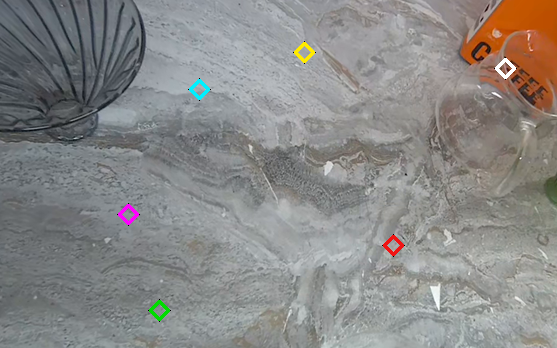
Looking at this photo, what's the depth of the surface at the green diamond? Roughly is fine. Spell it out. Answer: Twenty-nine centimetres.
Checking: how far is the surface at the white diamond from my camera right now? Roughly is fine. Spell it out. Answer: Thirty-seven centimetres.
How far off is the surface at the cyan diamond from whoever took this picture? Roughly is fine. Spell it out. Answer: Thirty-five centimetres.
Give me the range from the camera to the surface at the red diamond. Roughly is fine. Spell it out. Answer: Thirty-three centimetres.
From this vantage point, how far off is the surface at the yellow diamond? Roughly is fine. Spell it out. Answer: Thirty-eight centimetres.
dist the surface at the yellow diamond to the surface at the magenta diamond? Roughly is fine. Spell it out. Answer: Nineteen centimetres.
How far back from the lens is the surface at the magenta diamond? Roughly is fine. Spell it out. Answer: Thirty-one centimetres.
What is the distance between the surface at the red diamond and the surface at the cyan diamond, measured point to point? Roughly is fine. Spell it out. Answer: Nineteen centimetres.
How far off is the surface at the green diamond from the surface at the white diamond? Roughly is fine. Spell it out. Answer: Thirty-six centimetres.
